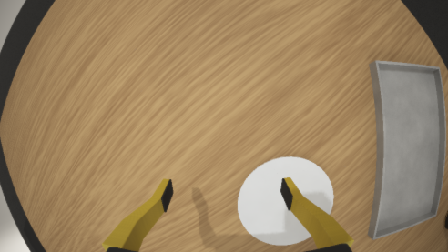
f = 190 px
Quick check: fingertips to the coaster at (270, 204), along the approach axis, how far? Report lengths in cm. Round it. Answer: In the pointing direction, the distance still to close between the jaws and the coaster at (270, 204) is 2 cm.
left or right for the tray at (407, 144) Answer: To reach the tray at (407, 144), the hand has to go right.
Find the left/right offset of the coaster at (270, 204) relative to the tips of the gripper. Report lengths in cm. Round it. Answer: The left/right gap between the gripper fingers and the coaster at (270, 204) measures 4 cm right.
